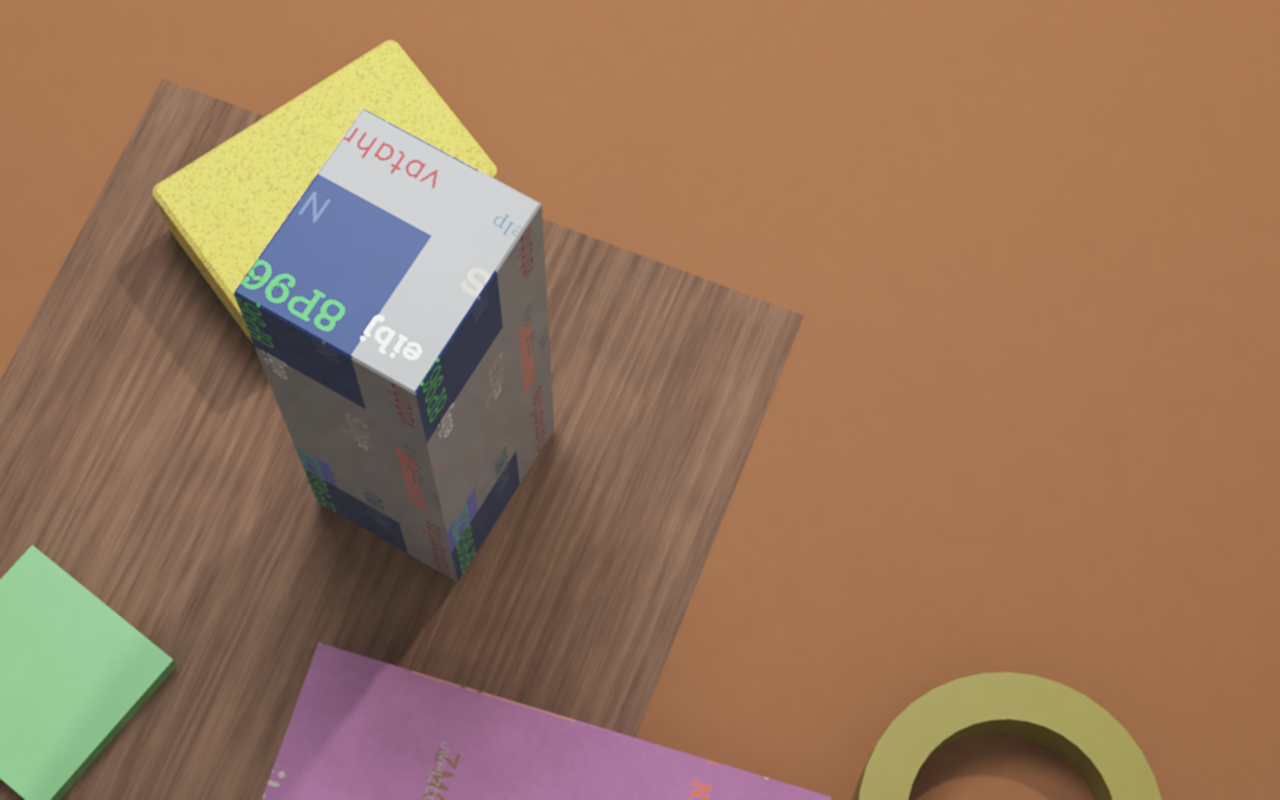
[request] What distance separates the box at <407, 340> from the camera?
[reply] approx. 64.0 centimetres
[request] From this vantage point, how far off is the surface at <320, 154>?
[reply] approx. 84.6 centimetres
[request] Could you work out the distance between the surface at <649, 771> and the surface at <527, 797>?
[reply] approx. 4.5 centimetres
[request] What is the depth value of the surface at <649, 771>?
[reply] approx. 78.8 centimetres
[request] Say the depth of the surface at <826, 181>.
[reply] approx. 89.1 centimetres
